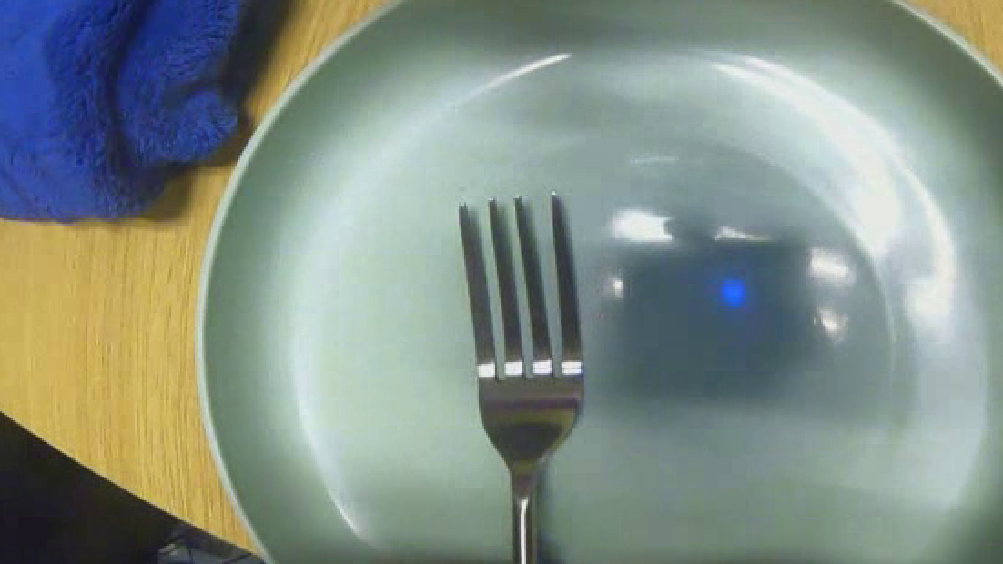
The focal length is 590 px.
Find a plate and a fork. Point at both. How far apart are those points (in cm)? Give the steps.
Plate: pixel (816, 470), depth ≈ 12.1 cm
Fork: pixel (534, 384), depth ≈ 13.3 cm
Difference across the image ≈ 6.9 cm
Depth difference = 13.3 − 12.1 = 1.2 cm
Distance = √(difference across the image² + depth difference²) = √(6.9² + 1.2²) = 7.0 cm
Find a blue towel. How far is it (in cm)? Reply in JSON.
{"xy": [81, 102], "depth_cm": 10.6}
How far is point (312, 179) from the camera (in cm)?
13.5
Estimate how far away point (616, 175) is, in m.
0.127
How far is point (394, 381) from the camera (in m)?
0.143
